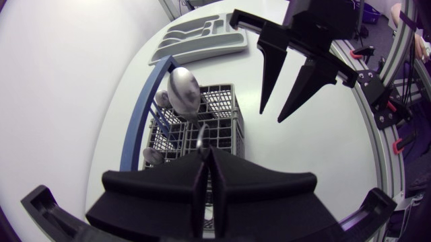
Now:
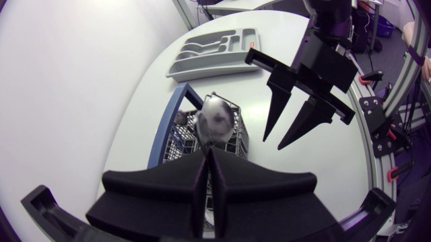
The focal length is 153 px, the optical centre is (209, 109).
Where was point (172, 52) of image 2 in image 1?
[154, 41]
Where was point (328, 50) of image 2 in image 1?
out of view
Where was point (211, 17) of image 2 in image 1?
[193, 8]
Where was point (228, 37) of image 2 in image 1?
[212, 21]
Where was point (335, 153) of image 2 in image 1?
[336, 128]
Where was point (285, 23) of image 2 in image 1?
[269, 6]
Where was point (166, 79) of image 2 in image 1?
[149, 68]
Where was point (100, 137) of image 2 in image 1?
[84, 135]
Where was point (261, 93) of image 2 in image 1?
[251, 73]
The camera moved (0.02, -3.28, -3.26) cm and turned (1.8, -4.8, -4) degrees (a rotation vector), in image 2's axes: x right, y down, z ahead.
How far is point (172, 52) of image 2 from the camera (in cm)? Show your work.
Match in image 1: (154, 41)
Lens distortion: too large to triangulate
Depth ≈ 81.9 cm
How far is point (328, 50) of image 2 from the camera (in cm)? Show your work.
Match in image 1: out of view, so can't triangulate
Depth ≈ 8.2 cm
